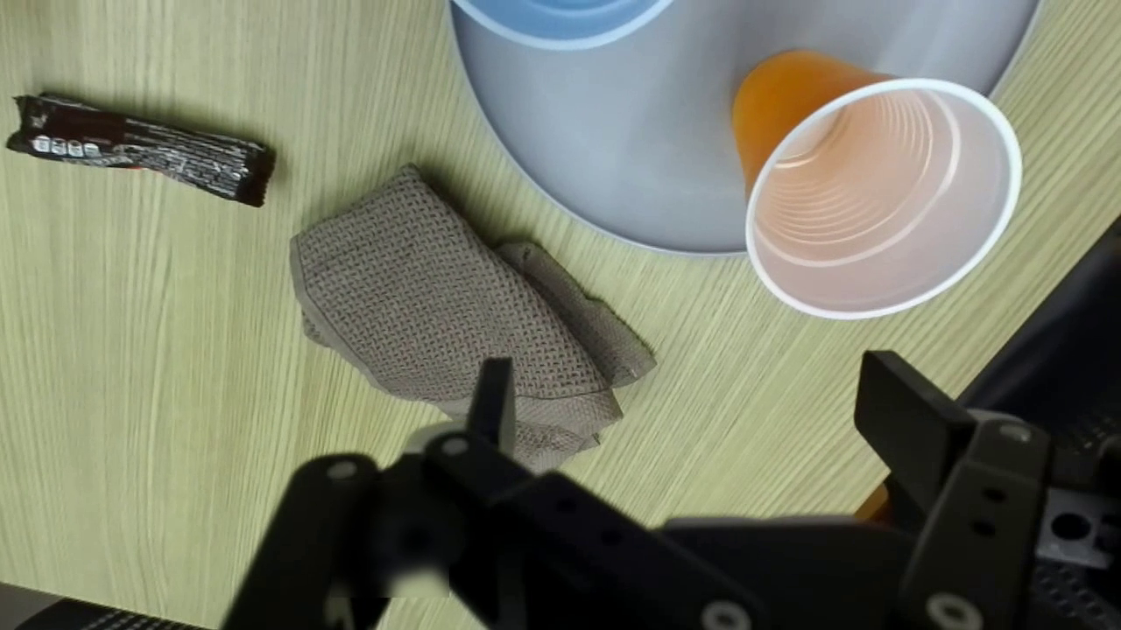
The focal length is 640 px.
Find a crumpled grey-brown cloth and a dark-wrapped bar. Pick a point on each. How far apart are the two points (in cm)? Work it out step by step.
Crumpled grey-brown cloth: at (447, 298), depth ≈ 35.5 cm
Dark-wrapped bar: at (144, 150), depth ≈ 32.4 cm
Difference in the image plane ≈ 16.6 cm
Depth difference = 35.5 - 32.4 = 3.1 cm
Distance = √(difference in the image plane² + depth difference²) = √(16.6² + 3.1²) = 16.9 cm
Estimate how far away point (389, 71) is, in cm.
32.7
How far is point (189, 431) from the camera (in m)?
0.47
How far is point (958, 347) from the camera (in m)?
0.40
